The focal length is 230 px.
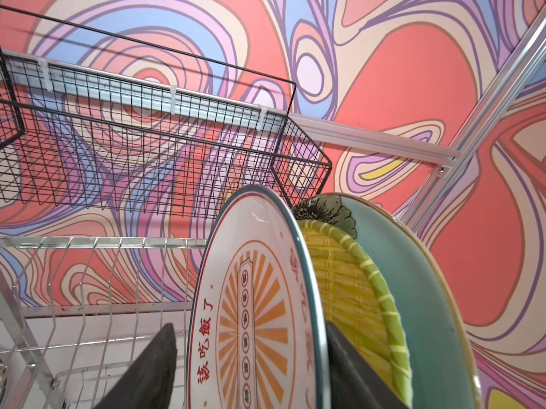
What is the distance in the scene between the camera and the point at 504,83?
0.484 m

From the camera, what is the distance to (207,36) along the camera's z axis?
322mm

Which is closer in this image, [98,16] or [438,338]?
[438,338]

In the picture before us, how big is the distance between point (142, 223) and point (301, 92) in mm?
382

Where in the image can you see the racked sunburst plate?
(256, 319)

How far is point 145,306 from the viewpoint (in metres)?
0.525

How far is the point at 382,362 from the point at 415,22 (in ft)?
1.560

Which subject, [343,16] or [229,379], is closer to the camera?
[229,379]

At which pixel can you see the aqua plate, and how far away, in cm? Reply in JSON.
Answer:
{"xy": [408, 283], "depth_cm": 13.8}

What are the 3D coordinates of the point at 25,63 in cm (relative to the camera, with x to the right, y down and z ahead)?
(-28.8, -15.5, 23.1)

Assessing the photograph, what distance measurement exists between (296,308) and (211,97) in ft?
0.984

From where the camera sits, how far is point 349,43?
388mm

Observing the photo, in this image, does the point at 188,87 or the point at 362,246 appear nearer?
the point at 362,246

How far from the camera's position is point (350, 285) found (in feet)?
0.536

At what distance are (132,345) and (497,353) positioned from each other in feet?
2.296

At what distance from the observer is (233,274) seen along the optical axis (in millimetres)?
171

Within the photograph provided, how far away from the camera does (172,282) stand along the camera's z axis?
0.532 m

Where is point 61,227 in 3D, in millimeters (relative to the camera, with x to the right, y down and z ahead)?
(-400, 40, 386)

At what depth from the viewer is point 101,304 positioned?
0.495 meters
